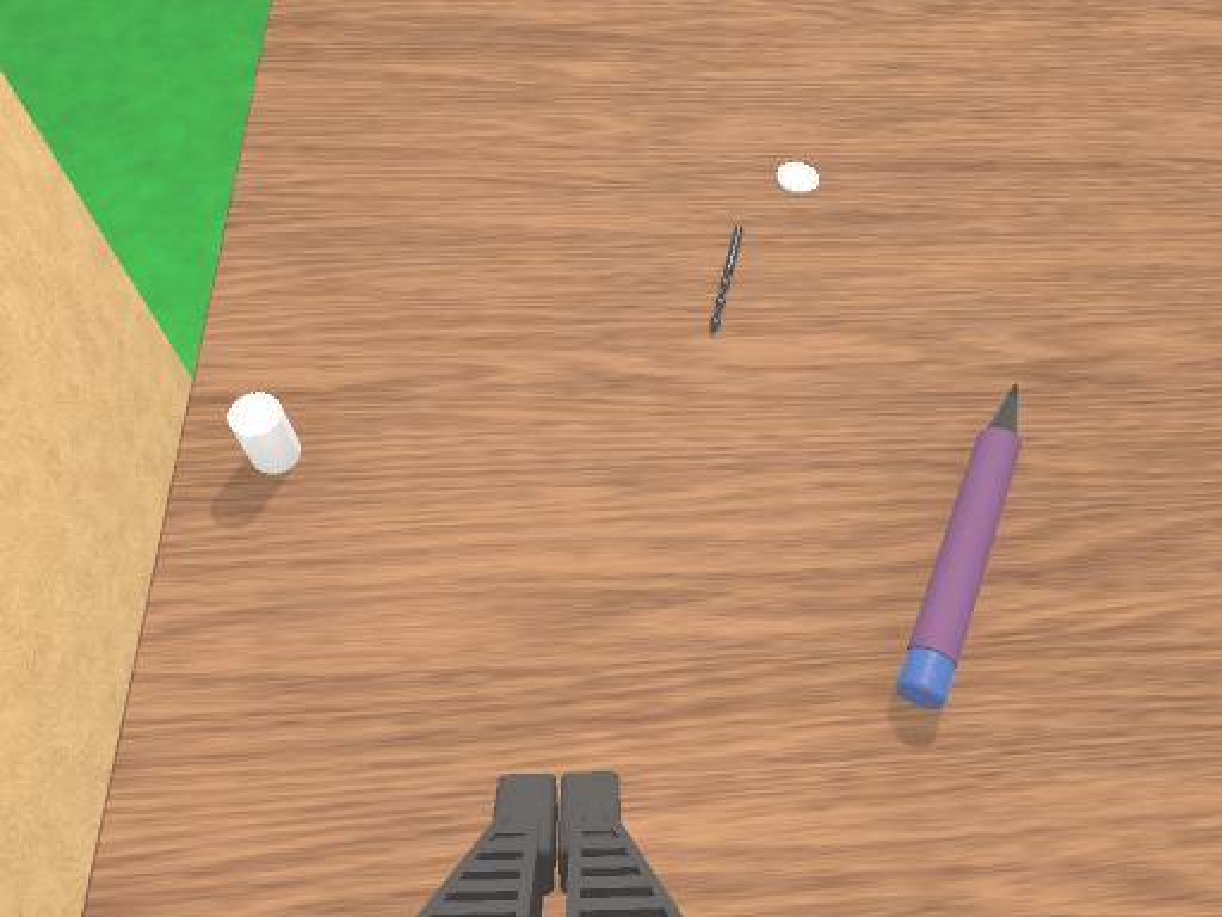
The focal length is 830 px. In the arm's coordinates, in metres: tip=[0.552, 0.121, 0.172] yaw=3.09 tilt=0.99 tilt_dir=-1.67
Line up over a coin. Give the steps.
Coin: at (798, 177)
Where the gripper would land, going straight down: (555, 868)
Error right in the picture ≈ 0.118 m
Error up in the picture ≈ 0.313 m
Picture right, in the arm's axes = (cos(yaw), sin(yaw)) = (cos(3.09), sin(3.09)) = (-0.999, 0.052)
Picture up, in the arm's axes = (-sin(yaw), cos(yaw)) = (-0.052, -0.999)
Move = error right × picture right + error up × picture up = 0.118 × (-0.999, 0.052) + 0.313 × (-0.052, -0.999) = (-0.134, -0.307) m
New position = tip + move = (0.552, 0.121) + (-0.134, -0.307) = (0.418, -0.186) m
Length of the move = √((-0.134)² + (-0.307)²) = 0.335 m
Lined up before the move (within 0.02 m)? 0.335 ≥ 0.02, so no
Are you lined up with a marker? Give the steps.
Marker: at (960, 562)
Where the gripper would land, going straight down: (555, 868)
Error right in the picture ≈ 0.144 m
Error up in the picture ≈ 0.096 m
Picture right, in the arm's axes = (cos(yaw), sin(yaw)) = (cos(3.09), sin(3.09)) = (-0.999, 0.052)
Picture up, in the arm's axes = (-sin(yaw), cos(yaw)) = (-0.052, -0.999)
Move = error right × picture right + error up × picture up = 0.144 × (-0.999, 0.052) + 0.096 × (-0.052, -0.999) = (-0.149, -0.088) m
New position = tip + move = (0.552, 0.121) + (-0.149, -0.088) = (0.403, 0.033) m
Length of the move = √((-0.149)² + (-0.088)²) = 0.173 m
Lined up (within 0.02 m)? 0.173 ≥ 0.02, so no
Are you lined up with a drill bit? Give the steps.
Drill bit: at (726, 275)
Where the gripper would land, going straight down: (555, 868)
Error right in the picture ≈ 0.075 m
Error up in the picture ≈ 0.242 m
Picture right, in the arm's axes = (cos(yaw), sin(yaw)) = (cos(3.09), sin(3.09)) = (-0.999, 0.052)
Picture up, in the arm's axes = (-sin(yaw), cos(yaw)) = (-0.052, -0.999)
Move = error right × picture right + error up × picture up = 0.075 × (-0.999, 0.052) + 0.242 × (-0.052, -0.999) = (-0.088, -0.238) m
New position = tip + move = (0.552, 0.121) + (-0.088, -0.238) = (0.464, -0.117) m
Length of the move = √((-0.088)² + (-0.238)²) = 0.254 m
Lined up (within 0.02 m)? 0.254 ≥ 0.02, so no
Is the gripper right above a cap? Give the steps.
Cap: at (263, 433)
Where the gripper would land, going straight down: (555, 868)
Error right in the picture ≈ -0.105 m
Error up in the picture ≈ 0.139 m
Picture right, in the arm's axes = (cos(yaw), sin(yaw)) = (cos(3.09), sin(3.09)) = (-0.999, 0.052)
Picture up, in the arm's axes = (-sin(yaw), cos(yaw)) = (-0.052, -0.999)
Move = error right × picture right + error up × picture up = -0.105 × (-0.999, 0.052) + 0.139 × (-0.052, -0.999) = (0.098, -0.144) m
New position = tip + move = (0.552, 0.121) + (0.098, -0.144) = (0.650, -0.023) m
Length of the move = √(0.098² + (-0.144)²) = 0.174 m
Lined up (within 0.02 m)? 0.174 ≥ 0.02, so no
